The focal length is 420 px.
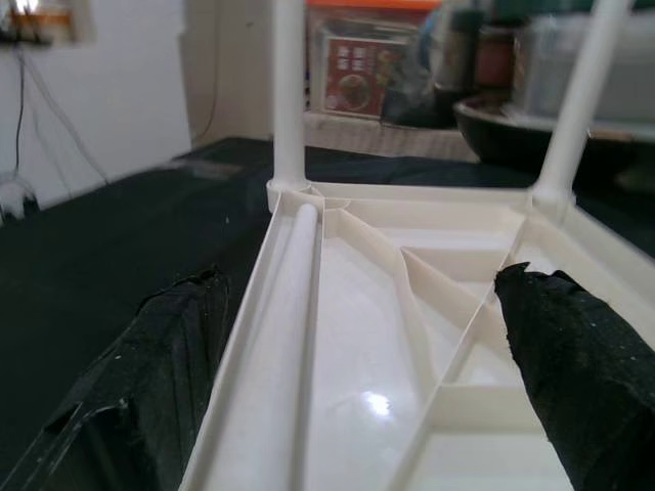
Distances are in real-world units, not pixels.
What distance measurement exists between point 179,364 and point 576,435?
0.069 meters

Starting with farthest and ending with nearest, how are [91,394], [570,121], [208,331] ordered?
[570,121]
[208,331]
[91,394]

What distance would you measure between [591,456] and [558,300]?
27 mm

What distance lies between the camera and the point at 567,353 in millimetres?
75

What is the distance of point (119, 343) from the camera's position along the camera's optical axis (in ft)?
0.227

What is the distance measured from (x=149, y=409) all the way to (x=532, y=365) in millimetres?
73

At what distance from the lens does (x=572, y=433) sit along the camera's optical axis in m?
0.073

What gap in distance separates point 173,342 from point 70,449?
2.0cm

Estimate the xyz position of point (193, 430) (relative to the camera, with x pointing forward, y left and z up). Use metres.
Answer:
(0.080, 0.027, -0.036)

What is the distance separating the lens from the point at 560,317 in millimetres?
78

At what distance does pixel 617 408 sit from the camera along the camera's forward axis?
63mm

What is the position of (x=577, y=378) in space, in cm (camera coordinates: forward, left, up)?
(7.2, -4.2, -2.3)

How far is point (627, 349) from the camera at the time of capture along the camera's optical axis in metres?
0.068

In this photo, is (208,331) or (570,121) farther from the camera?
(570,121)

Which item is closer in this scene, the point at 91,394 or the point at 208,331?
the point at 91,394

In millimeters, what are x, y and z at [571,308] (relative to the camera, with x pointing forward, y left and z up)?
(79, -45, -12)

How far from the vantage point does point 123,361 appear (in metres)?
0.065

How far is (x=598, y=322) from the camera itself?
7.4cm

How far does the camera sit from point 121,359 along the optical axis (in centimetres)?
6.5

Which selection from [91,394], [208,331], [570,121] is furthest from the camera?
[570,121]

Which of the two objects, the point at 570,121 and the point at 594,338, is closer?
the point at 594,338
